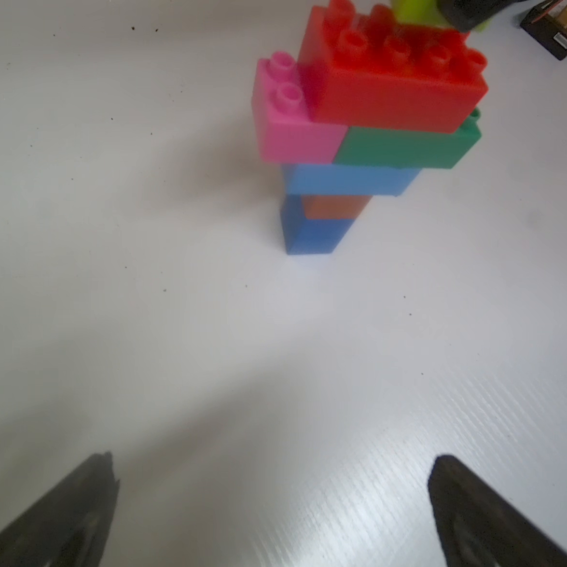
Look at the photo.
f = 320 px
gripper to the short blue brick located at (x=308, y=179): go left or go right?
right
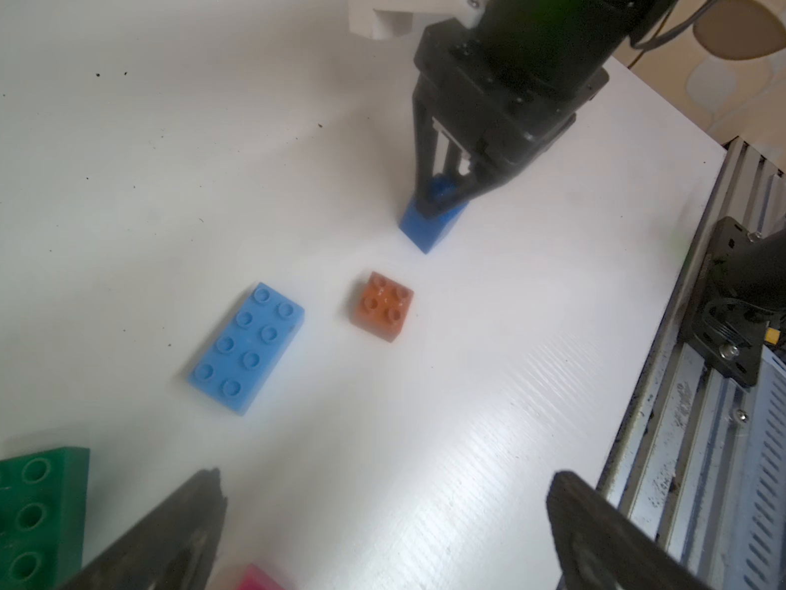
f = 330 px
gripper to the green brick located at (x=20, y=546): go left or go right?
left
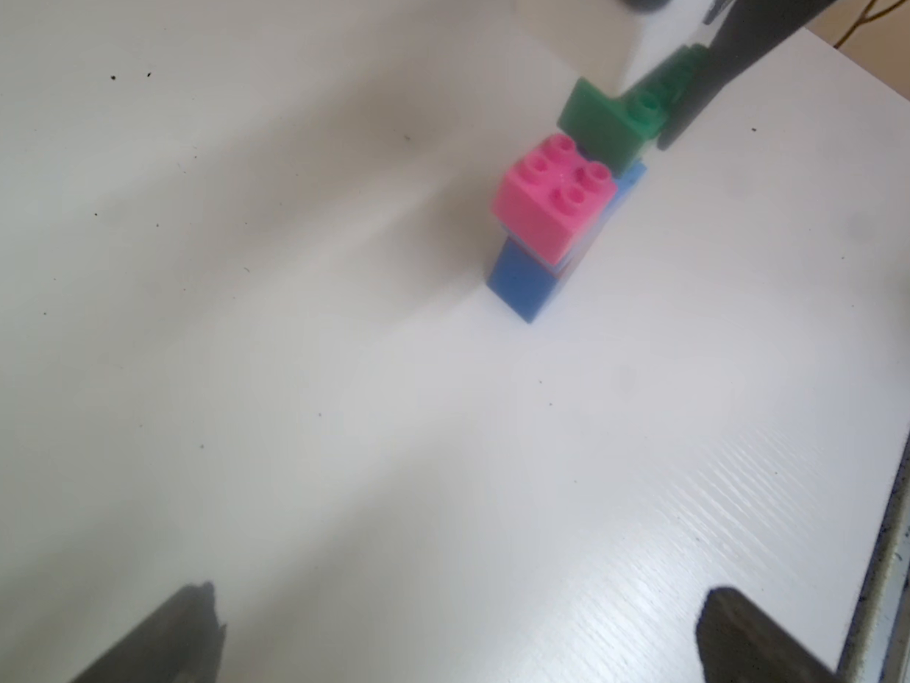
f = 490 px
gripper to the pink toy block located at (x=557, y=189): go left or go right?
right
